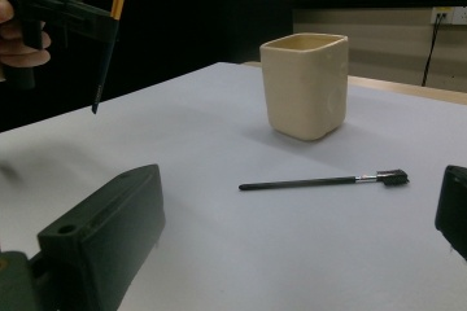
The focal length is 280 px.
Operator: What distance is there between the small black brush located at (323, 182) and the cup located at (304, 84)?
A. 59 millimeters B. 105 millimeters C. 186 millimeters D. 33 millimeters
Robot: B
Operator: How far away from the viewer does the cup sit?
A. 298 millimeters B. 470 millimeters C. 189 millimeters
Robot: A
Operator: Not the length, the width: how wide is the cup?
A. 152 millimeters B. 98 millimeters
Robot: B
